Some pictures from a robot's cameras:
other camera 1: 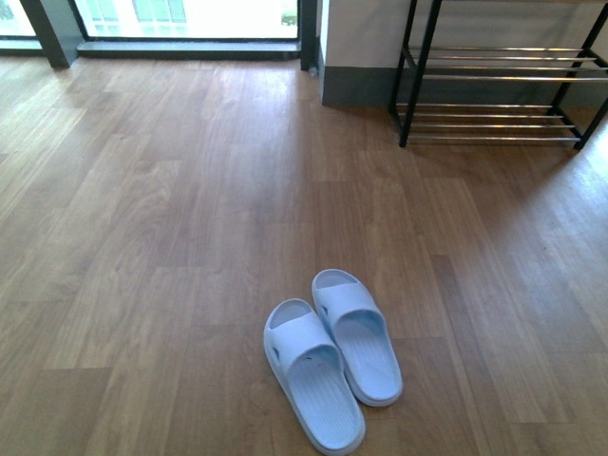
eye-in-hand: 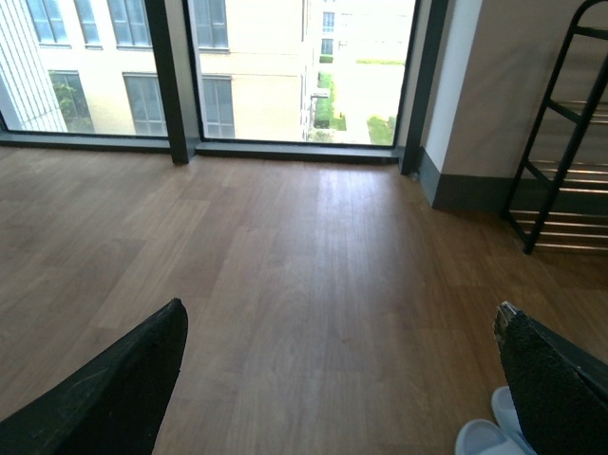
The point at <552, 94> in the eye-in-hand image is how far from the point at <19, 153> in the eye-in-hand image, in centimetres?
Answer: 195.5
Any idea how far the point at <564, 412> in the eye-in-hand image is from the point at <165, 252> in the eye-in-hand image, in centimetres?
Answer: 99.4
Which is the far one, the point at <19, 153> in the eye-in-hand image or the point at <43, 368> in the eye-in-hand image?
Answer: point at <19, 153> in the eye-in-hand image
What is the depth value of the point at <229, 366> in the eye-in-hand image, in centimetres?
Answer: 68.3
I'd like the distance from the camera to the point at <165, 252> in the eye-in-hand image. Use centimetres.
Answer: 98.1
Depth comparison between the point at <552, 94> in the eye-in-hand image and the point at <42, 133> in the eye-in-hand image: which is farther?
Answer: point at <42, 133> in the eye-in-hand image
